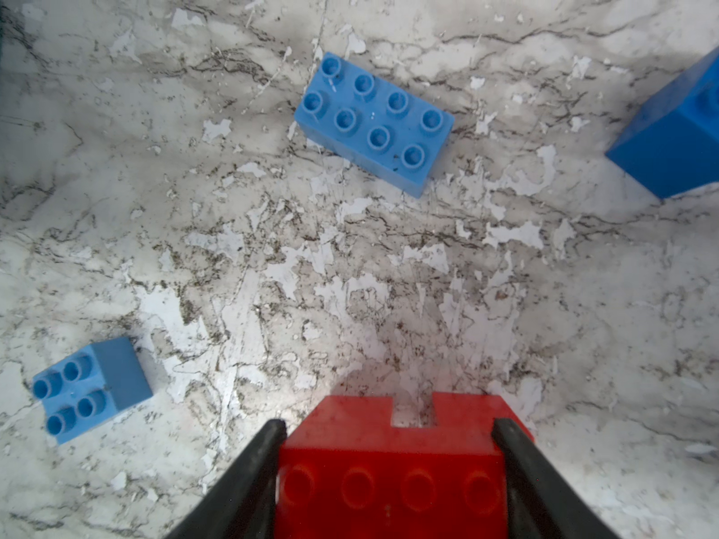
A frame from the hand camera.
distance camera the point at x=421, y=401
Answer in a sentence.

The depth at the point at x=421, y=401 is 14.0 cm.

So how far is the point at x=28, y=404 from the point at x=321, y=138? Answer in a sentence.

The distance from the point at x=28, y=404 to the point at x=321, y=138 is 19.8 cm.

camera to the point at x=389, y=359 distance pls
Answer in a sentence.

From the viewpoint of this photo, the point at x=389, y=359 is 14.3 cm away.

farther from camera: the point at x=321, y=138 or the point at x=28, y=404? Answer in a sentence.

Of the point at x=321, y=138 and the point at x=28, y=404, the one sitting further away is the point at x=28, y=404.

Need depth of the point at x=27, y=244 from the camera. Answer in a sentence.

From where the picture was taken, the point at x=27, y=244 is about 17.5 cm away.

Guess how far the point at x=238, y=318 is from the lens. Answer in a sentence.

The point at x=238, y=318 has a depth from the camera of 15.5 cm.

